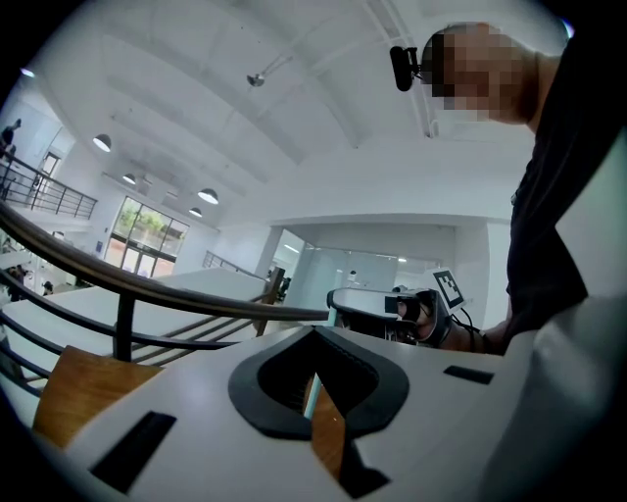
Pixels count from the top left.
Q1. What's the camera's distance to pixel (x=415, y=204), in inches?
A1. 52.7 inches

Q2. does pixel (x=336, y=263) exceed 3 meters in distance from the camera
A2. Yes

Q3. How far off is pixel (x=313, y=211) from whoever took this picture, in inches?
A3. 90.9 inches

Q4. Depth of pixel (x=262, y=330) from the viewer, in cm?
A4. 225.2 centimeters

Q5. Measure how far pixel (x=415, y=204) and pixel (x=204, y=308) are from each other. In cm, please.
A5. 189.5 centimeters

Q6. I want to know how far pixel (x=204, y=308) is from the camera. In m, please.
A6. 0.500 meters

